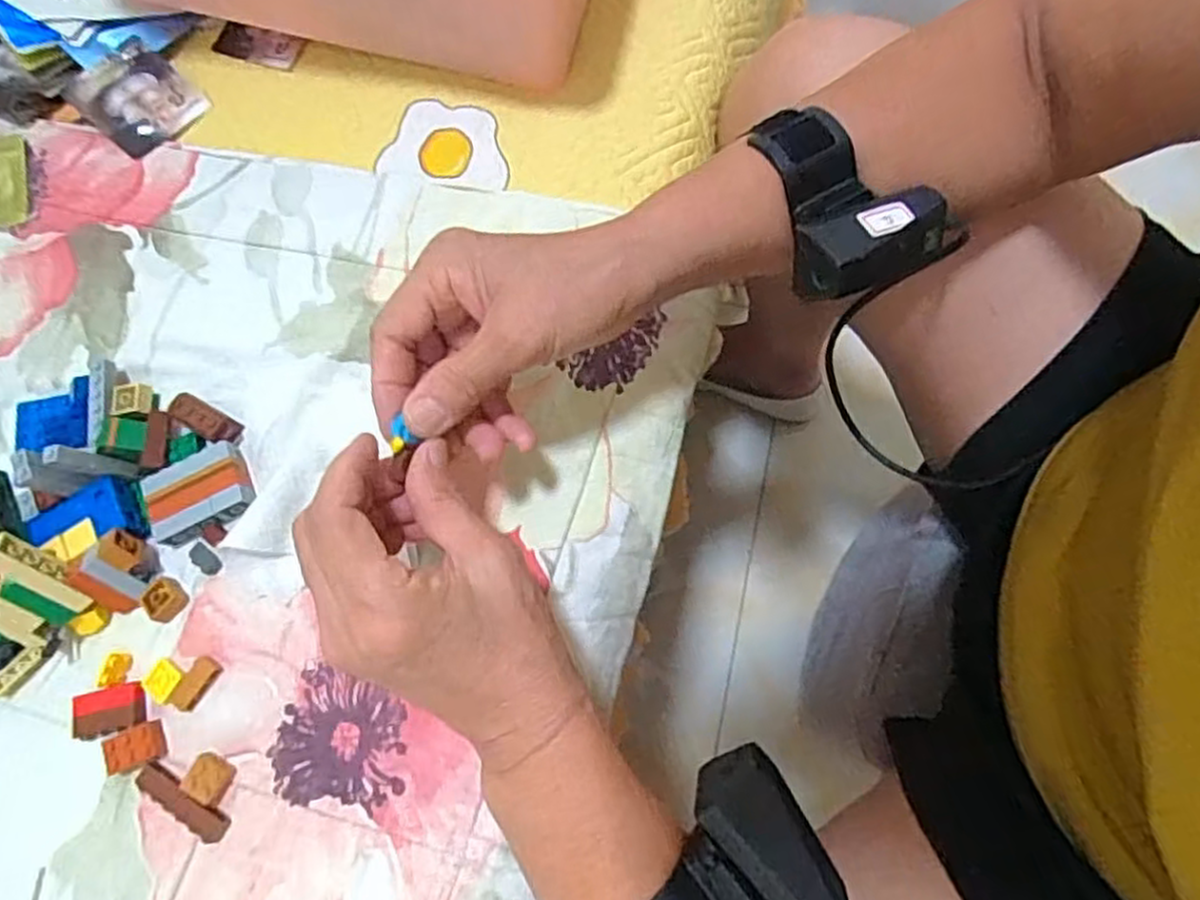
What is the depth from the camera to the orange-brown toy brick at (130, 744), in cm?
35.2
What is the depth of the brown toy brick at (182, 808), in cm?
34.0
